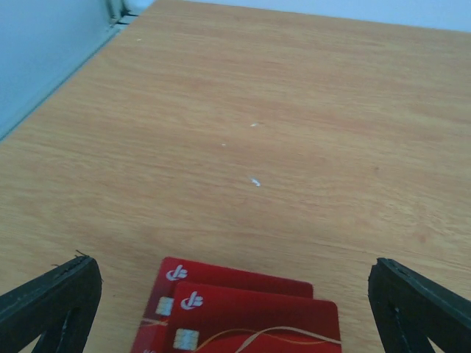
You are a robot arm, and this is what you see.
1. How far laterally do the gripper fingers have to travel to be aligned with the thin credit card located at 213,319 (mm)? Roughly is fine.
left: 11
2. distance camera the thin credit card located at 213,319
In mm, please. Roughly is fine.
142
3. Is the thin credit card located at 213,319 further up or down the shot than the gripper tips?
down
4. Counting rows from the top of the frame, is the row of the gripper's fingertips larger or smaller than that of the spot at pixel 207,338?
smaller
